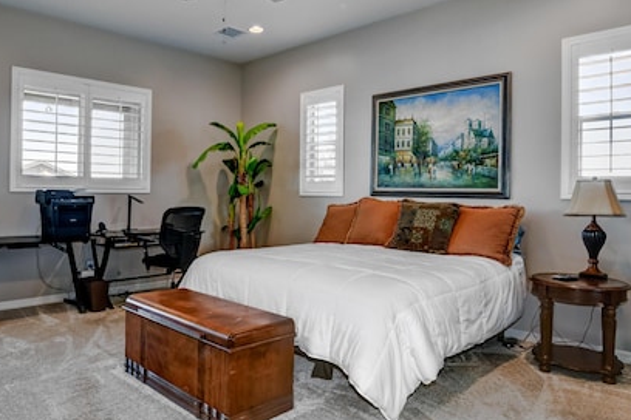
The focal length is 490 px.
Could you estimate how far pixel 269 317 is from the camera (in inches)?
108

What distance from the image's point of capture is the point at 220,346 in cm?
243

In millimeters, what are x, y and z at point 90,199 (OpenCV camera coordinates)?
(-2170, -94, 4502)

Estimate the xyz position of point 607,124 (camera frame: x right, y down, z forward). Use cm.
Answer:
(212, -65, 393)

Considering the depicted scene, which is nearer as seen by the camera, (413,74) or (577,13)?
(577,13)

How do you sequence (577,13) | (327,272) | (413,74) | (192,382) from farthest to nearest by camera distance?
(413,74) > (577,13) > (327,272) > (192,382)

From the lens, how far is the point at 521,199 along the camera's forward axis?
4.37 metres

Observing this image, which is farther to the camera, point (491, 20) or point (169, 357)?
point (491, 20)

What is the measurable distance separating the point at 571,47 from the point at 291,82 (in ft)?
10.2

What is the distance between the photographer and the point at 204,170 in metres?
6.36

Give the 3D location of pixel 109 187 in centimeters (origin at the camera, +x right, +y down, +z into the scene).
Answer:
(-234, -25, 530)

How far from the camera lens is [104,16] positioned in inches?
187

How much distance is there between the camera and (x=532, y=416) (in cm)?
292

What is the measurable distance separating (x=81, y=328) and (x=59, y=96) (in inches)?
95.6

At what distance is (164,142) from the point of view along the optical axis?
230 inches

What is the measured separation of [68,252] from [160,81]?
7.84 feet

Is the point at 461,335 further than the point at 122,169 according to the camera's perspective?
No

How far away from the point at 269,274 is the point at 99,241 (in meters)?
2.56

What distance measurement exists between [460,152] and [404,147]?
58cm

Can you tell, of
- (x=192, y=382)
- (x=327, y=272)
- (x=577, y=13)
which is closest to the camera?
(x=192, y=382)

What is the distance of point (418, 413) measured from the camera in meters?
2.85

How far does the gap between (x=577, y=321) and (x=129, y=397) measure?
3.34 m

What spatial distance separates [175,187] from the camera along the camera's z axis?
19.7ft
